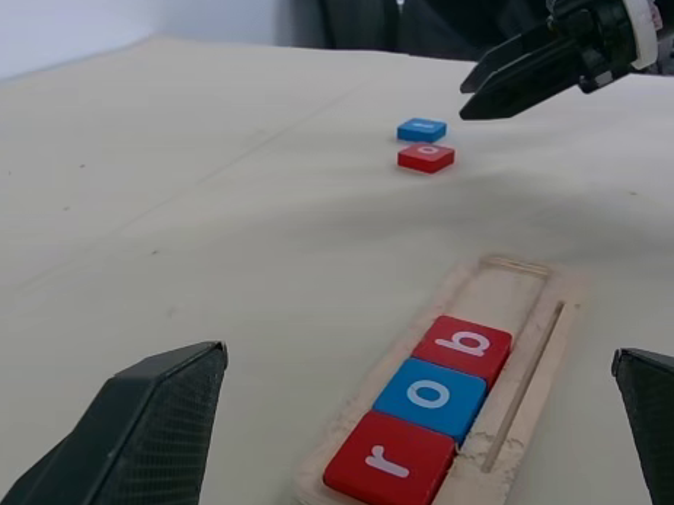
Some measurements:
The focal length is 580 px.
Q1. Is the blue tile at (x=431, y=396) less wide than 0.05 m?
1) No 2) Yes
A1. 2

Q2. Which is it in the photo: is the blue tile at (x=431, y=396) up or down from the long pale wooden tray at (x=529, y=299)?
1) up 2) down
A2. 2

